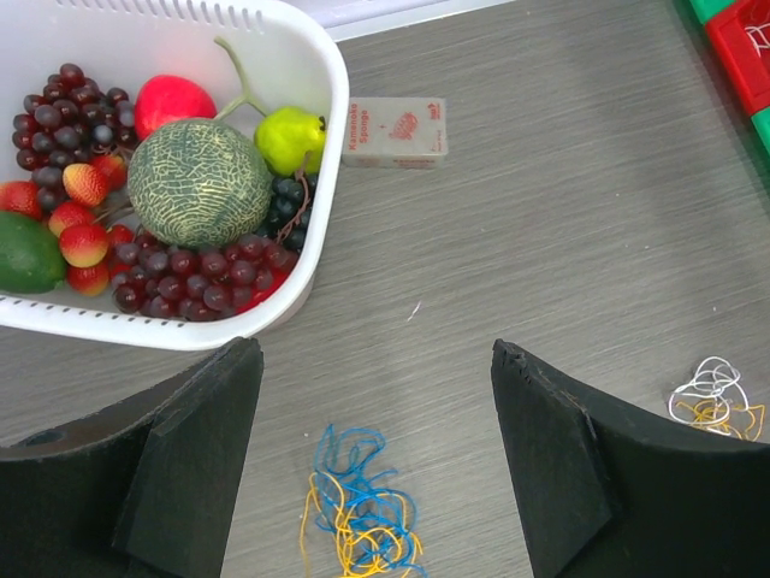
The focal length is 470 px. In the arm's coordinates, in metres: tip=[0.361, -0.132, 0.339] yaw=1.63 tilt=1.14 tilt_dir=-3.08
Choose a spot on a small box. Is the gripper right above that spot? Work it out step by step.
Small box: pixel (397, 133)
Where the gripper would land: (379, 397)
Error right in the image ~ 0.020 m
Error up in the image ~ 0.265 m
Image right, in the arm's axes = (cos(yaw), sin(yaw)) = (cos(1.63), sin(1.63)) = (-0.059, 0.998)
Image up, in the arm's axes = (-sin(yaw), cos(yaw)) = (-0.998, -0.059)
Move = error right * image right + error up * image up = 0.020 * (-0.059, 0.998) + 0.265 * (-0.998, -0.059) = (-0.266, 0.004) m
Target = tip + move = (0.361, -0.132) + (-0.266, 0.004) = (0.095, -0.128) m
Length of the move = sqrt((-0.266)**2 + 0.004**2) = 0.266 m
Lined up (within 0.02 m)? 0.266 >= 0.02, so no
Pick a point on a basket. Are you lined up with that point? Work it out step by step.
Basket: pixel (124, 42)
Where the gripper would land: (379, 397)
Error right in the image ~ -0.234 m
Error up in the image ~ 0.314 m
Image right, in the arm's axes = (cos(yaw), sin(yaw)) = (cos(1.63), sin(1.63)) = (-0.059, 0.998)
Image up, in the arm's axes = (-sin(yaw), cos(yaw)) = (-0.998, -0.059)
Move = error right * image right + error up * image up = -0.234 * (-0.059, 0.998) + 0.314 * (-0.998, -0.059) = (-0.300, -0.252) m
Target = tip + move = (0.361, -0.132) + (-0.300, -0.252) = (0.061, -0.384) m
Length of the move = sqrt((-0.300)**2 + (-0.252)**2) = 0.392 m
Lined up (within 0.02 m)? 0.392 >= 0.02, so no
